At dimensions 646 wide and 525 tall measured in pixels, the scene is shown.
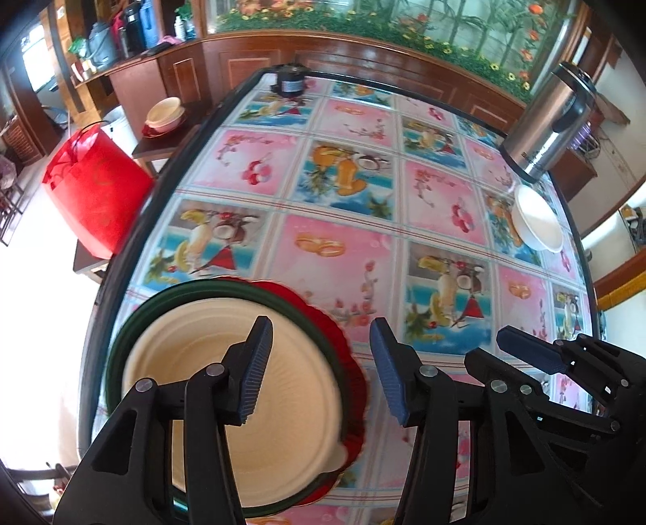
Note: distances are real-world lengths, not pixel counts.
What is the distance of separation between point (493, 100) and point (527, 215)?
1.016 m

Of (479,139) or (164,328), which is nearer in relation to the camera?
(164,328)

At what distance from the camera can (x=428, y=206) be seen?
0.308 m

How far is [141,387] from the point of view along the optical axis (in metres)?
0.061

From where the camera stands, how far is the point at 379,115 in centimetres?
39.6

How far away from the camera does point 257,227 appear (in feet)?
0.887

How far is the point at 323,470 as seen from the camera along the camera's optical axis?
0.403 ft

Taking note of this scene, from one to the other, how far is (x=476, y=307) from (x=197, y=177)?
0.394m

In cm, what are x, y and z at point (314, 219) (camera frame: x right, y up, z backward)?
(-0.7, 5.1, -28.0)

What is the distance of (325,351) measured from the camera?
15.7 cm

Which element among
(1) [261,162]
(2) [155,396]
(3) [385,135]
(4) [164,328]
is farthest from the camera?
(3) [385,135]

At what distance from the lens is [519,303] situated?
0.849 feet

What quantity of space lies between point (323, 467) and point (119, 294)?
27.0 cm

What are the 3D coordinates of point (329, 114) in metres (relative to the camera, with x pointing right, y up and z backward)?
(0.017, 0.261, -0.380)

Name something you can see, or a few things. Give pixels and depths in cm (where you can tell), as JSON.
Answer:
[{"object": "red scalloped plate", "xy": [343, 343], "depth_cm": 18.0}, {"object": "dark green plate", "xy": [121, 343], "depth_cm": 12.5}, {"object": "steel thermos", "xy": [545, 125]}, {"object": "beige paper plate", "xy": [181, 347], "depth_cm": 15.4}, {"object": "white bowl", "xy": [537, 222]}, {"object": "tablecloth", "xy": [404, 226], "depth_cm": 28.8}]

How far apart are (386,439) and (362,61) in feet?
4.192

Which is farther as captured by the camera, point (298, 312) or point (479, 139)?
point (479, 139)

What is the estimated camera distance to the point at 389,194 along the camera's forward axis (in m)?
0.309
